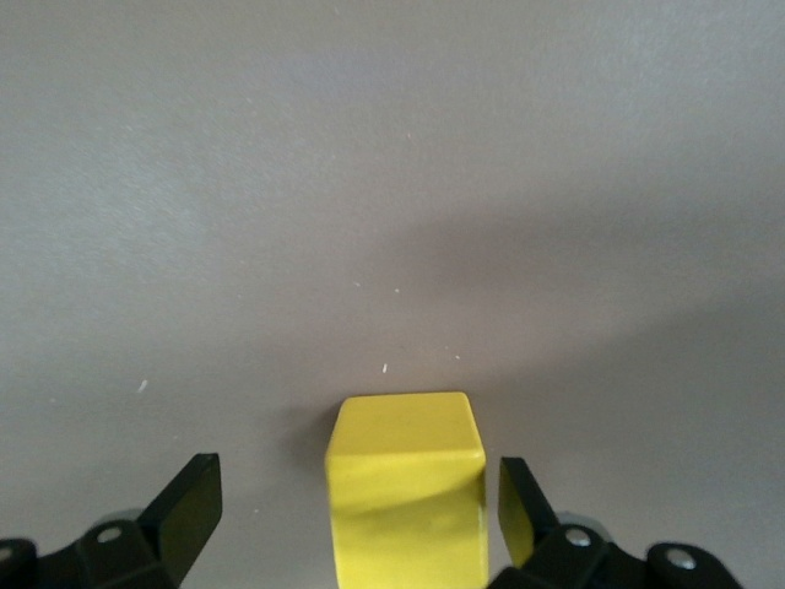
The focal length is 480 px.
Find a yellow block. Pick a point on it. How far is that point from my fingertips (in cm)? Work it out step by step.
Where the fingertips would meet: pixel (364, 469), depth ~ 16.4 cm
Yellow block: pixel (405, 491), depth ~ 14.4 cm
Forward = object depth - fingertip depth = 14.4 - 16.4 = -2.0 cm
Right of the fingertips ~ 1.4 cm
Down from the fingertips ~ 0.0 cm
Straight-line distance = sqrt(forward**2 + right**2 + down**2) = sqrt((-2.0)**2 + 1.4**2 + 0.0**2) = 2.4 cm
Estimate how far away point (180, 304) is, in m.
0.186
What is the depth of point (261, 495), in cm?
20.0
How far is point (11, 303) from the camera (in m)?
0.188
